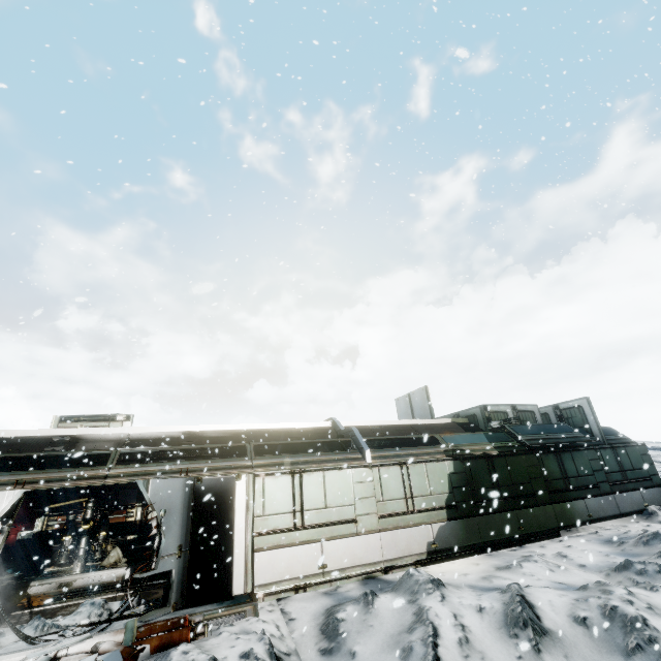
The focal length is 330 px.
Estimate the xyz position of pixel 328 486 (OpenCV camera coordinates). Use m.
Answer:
(-0.05, 4.57, 9.65)

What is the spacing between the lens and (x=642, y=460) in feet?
49.0

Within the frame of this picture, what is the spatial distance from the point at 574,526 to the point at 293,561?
34.8 feet

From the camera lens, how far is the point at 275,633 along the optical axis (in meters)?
6.63

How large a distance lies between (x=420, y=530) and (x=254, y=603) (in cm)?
519

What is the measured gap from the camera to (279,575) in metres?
8.34

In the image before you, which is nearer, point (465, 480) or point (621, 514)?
point (465, 480)

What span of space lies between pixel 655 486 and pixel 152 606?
19.6 m

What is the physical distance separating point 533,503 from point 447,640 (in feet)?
26.9

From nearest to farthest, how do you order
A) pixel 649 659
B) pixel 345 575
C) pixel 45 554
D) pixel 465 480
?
1. pixel 649 659
2. pixel 345 575
3. pixel 465 480
4. pixel 45 554

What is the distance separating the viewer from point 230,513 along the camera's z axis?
8.65m

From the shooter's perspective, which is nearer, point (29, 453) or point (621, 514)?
point (29, 453)

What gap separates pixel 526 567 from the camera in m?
8.68

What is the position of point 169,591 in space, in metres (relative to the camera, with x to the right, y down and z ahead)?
(-3.62, 5.87, 7.45)

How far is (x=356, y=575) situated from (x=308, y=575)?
138 cm

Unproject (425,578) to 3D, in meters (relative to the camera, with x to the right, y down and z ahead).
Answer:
(2.09, 5.49, 7.31)

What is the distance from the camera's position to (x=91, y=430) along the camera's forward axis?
1077cm

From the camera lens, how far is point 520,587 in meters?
7.02

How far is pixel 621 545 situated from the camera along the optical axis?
10.2 metres

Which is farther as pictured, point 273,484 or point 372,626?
point 273,484

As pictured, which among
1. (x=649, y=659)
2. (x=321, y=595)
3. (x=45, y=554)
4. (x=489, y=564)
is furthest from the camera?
(x=45, y=554)

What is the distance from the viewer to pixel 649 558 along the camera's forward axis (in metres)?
8.99

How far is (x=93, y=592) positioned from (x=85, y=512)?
286 cm
